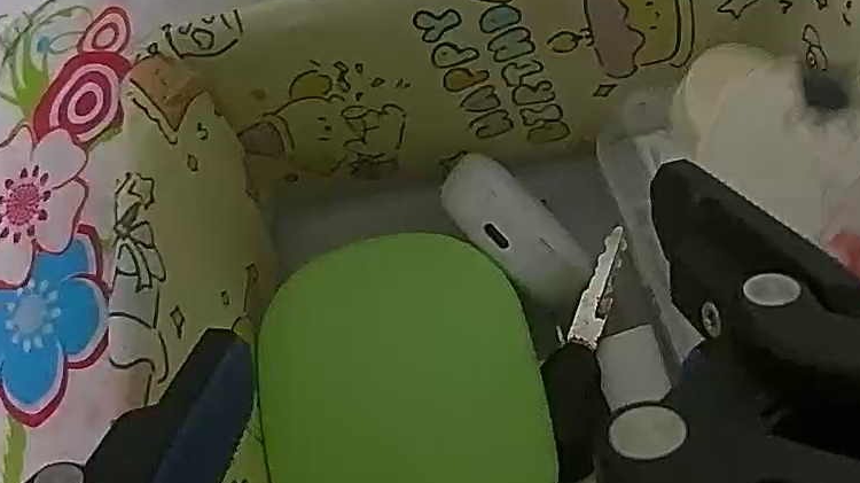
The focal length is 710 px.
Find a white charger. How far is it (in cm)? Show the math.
Position in the image: (511, 232)
Edge pixels: (451, 170), (580, 291)
Size in pixels = √((580 − 451)² + (291 − 170)²) = 177 px
Physical size ≈ 5.0 cm
Distance = focal length × physical size / size in pixels = 710 × 5.0 / 177 = 20.1 cm
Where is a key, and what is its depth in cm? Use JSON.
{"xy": [597, 288], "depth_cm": 19.2}
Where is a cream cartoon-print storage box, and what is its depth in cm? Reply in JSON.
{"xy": [408, 64], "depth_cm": 18.4}
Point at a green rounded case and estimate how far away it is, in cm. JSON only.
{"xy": [400, 403], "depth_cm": 17.0}
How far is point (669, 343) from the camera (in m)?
0.190
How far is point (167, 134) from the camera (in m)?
0.161
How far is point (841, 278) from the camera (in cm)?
7.8
